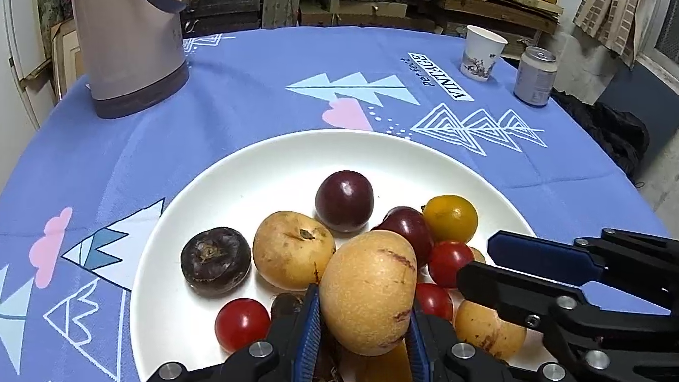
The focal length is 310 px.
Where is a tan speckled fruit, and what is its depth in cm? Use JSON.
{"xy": [367, 285], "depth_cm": 9.2}
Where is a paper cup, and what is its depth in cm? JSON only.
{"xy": [484, 45], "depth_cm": 40.7}
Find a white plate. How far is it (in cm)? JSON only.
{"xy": [398, 178], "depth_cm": 24.2}
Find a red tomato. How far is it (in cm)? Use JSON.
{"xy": [243, 319], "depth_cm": 13.5}
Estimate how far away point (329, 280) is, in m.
0.100
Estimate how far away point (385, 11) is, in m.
1.141
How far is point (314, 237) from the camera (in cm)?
16.3
